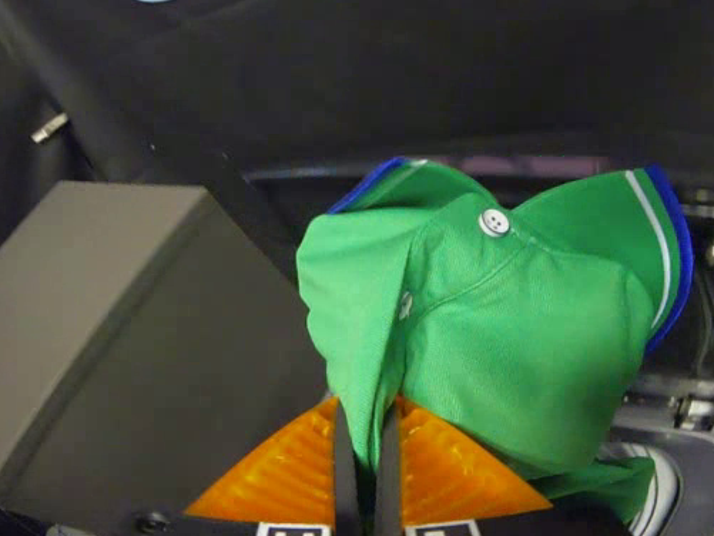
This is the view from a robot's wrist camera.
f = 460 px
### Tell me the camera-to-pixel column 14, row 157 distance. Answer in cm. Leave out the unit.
90.0

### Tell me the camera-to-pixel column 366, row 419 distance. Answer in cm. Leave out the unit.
13.0

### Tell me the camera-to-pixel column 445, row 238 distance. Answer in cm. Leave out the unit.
14.9

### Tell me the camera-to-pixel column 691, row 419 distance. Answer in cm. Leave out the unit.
26.2

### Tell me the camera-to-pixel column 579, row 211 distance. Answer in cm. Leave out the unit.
14.2

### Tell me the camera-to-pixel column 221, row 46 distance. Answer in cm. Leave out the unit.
65.8

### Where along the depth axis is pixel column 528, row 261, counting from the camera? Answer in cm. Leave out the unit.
14.4

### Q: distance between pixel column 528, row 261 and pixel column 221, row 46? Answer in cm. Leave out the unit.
72.0

